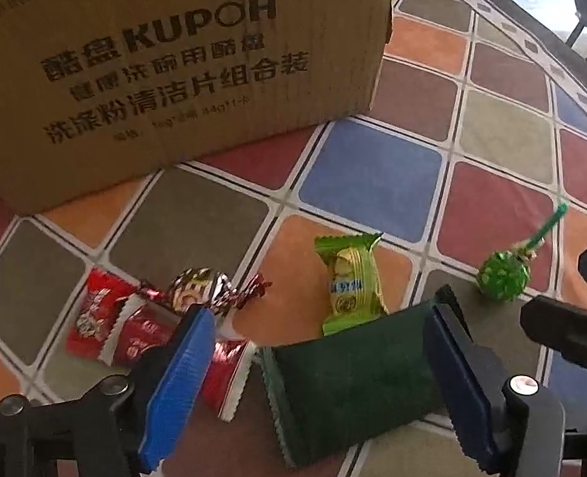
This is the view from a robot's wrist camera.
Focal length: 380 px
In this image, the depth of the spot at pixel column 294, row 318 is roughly 167 mm.
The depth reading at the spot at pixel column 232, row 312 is 169 mm.
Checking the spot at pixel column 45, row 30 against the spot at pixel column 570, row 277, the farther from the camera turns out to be the spot at pixel column 570, row 277.
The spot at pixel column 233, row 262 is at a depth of 181 mm.
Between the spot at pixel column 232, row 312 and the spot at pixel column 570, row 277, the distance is 177 mm.
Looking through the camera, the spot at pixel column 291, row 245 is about 184 mm away.
